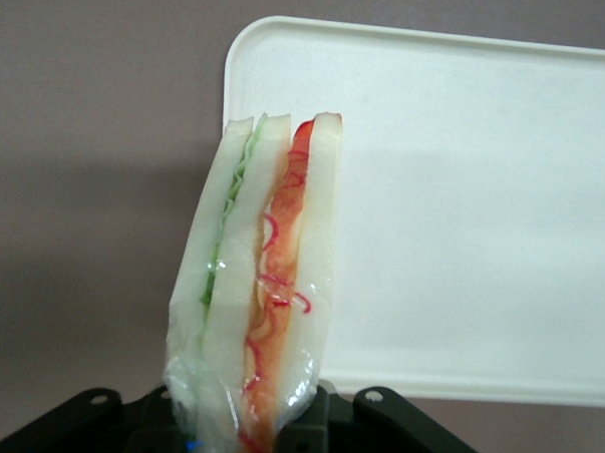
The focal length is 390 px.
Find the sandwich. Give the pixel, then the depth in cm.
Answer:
(257,282), 11.4 cm

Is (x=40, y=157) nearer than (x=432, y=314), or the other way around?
(x=40, y=157)

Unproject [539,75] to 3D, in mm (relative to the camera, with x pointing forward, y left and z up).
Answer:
(260, -157, 100)

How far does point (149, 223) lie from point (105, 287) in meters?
0.063

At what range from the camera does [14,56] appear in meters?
0.249

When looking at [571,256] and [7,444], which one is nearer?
[7,444]

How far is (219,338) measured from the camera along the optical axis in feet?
0.347

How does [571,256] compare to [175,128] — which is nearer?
[175,128]

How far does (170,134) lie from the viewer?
0.264 m

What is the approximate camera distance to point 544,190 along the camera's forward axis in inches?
11.01

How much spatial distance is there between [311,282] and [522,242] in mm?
237

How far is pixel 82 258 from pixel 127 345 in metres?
0.077

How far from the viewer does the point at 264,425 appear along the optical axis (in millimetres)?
93

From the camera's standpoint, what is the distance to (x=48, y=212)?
276mm

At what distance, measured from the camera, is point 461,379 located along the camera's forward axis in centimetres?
31.9

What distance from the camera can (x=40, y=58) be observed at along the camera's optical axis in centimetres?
25.0

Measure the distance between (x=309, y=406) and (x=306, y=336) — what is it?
0.063 feet

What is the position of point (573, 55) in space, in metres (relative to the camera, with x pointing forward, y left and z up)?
(0.255, -0.175, 0.111)
